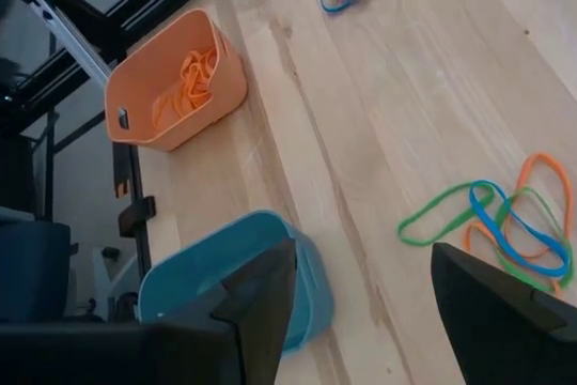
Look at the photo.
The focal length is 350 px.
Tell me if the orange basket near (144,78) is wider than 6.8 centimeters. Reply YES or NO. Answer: YES
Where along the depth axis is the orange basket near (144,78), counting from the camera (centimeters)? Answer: 40 centimeters
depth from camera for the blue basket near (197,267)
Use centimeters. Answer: 31 centimeters
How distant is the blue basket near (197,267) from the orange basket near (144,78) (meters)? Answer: 0.24 meters
